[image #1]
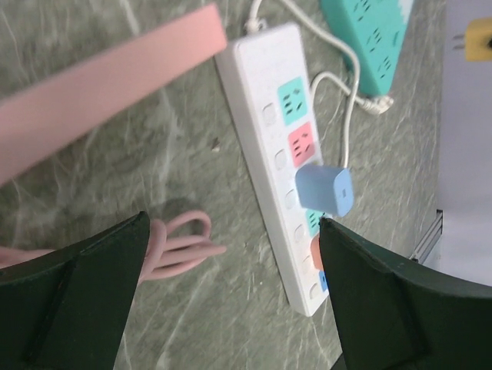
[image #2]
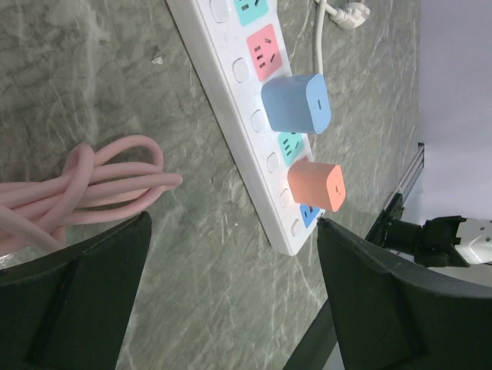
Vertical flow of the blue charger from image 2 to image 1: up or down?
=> Down.
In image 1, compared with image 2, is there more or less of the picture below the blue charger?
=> Less.
